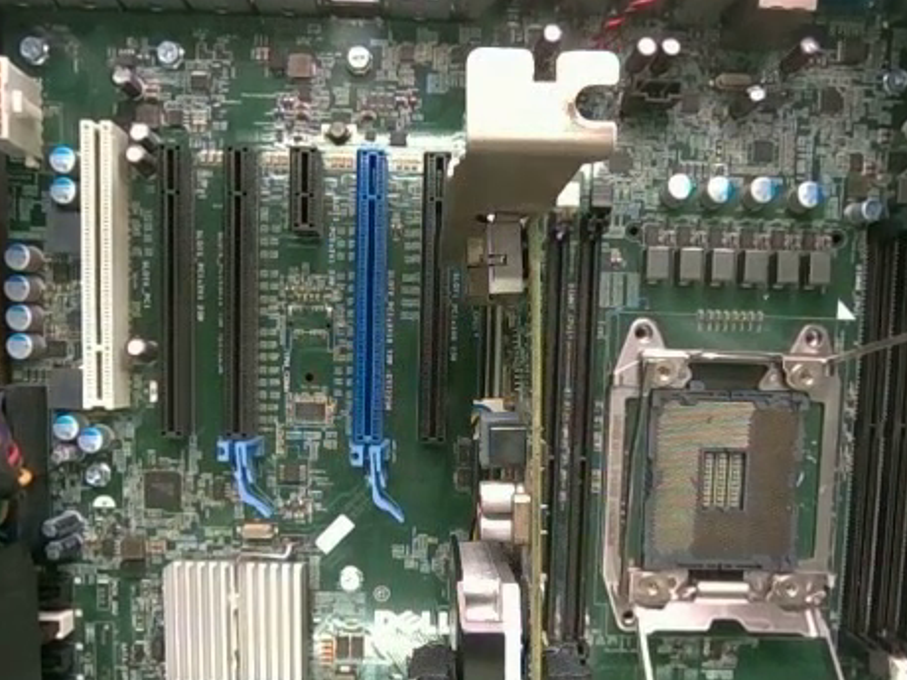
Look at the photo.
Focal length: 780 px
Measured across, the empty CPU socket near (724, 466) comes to 7.8 cm.
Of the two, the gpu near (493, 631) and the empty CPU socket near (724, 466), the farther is the empty CPU socket.
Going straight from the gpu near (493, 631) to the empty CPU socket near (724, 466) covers 14.8 cm.
